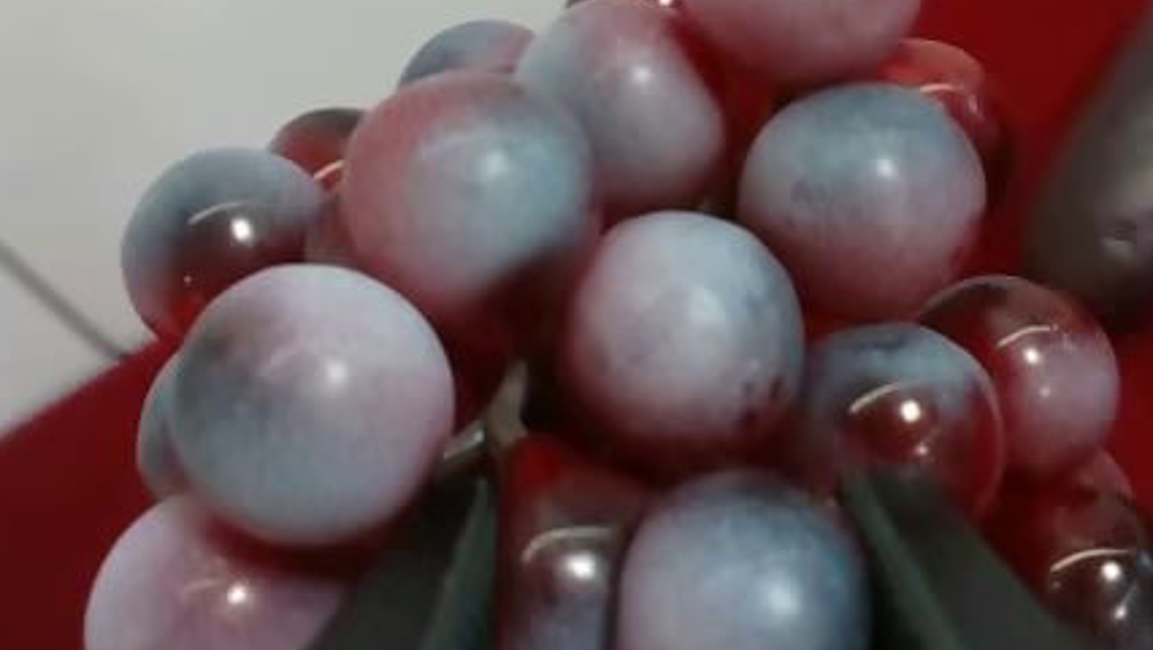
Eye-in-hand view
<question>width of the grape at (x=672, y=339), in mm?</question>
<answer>16 millimeters</answer>
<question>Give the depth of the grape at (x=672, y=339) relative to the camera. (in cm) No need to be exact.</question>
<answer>11 centimeters</answer>
